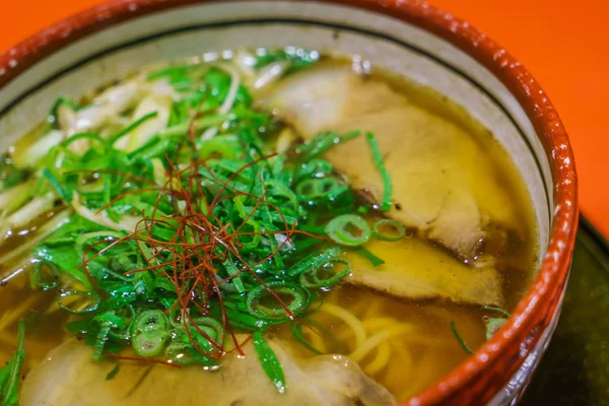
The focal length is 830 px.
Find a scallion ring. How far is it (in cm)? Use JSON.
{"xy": [278, 291], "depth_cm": 20.6}
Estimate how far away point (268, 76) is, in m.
0.269
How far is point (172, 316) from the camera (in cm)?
20.0
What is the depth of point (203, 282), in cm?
20.1
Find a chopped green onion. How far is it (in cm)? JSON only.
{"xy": [382, 171], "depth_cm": 23.0}
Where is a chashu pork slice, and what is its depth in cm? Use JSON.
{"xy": [408, 152], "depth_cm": 23.5}
